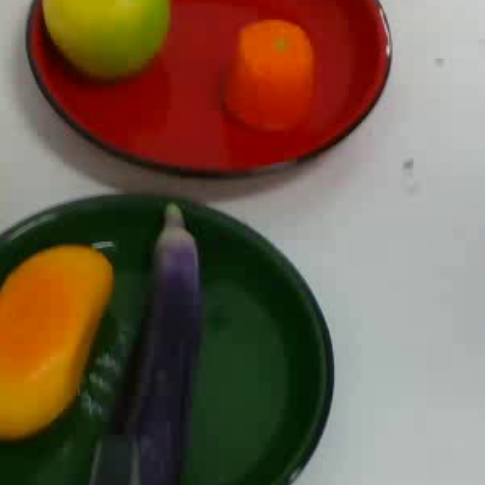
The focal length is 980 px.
The small orange seen at x=270, y=85 has a width of five centimetres.
Given the mango and the small orange seen at x=270, y=85, the farther one from the lens is the small orange.
The green plate seen at x=263, y=388 has a depth from the camera of fifty-five centimetres.
